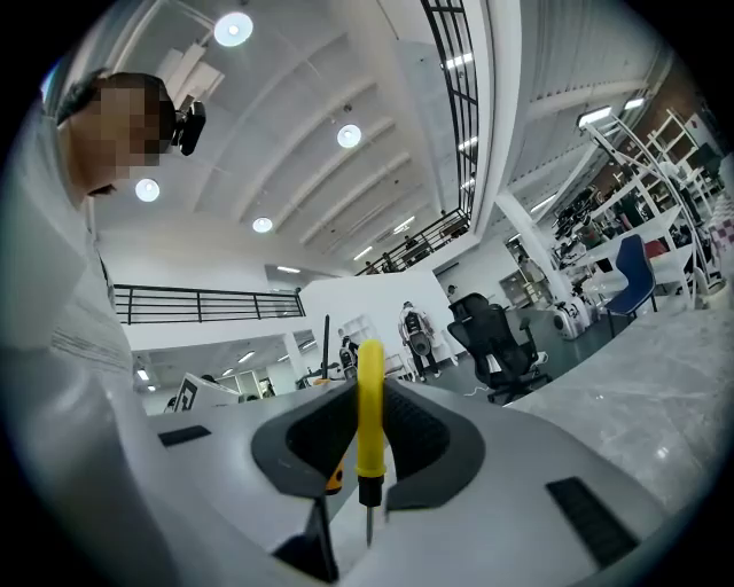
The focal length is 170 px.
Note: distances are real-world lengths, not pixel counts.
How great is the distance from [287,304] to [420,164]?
21.611 feet

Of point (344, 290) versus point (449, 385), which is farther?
point (344, 290)

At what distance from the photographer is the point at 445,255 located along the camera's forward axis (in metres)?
5.043

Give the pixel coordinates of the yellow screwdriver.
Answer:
[371,401]

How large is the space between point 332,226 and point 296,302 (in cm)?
351.1

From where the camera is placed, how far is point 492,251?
5.005 metres

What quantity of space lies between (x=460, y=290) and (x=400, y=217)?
4.654m

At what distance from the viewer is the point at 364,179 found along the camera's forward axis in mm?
5537

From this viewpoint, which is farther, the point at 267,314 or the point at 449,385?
the point at 267,314

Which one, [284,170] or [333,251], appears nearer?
[284,170]

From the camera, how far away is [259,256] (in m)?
5.216

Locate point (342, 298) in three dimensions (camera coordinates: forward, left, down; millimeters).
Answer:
(4768, 752, 76)

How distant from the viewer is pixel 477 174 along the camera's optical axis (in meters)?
2.397

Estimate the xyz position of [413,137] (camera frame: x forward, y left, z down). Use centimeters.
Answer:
(388.1, -126.9, -459.5)

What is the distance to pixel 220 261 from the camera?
3.967m

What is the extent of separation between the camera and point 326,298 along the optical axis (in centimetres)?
499.2

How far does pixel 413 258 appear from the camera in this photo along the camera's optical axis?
5714 mm

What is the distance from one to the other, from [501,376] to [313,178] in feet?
20.776
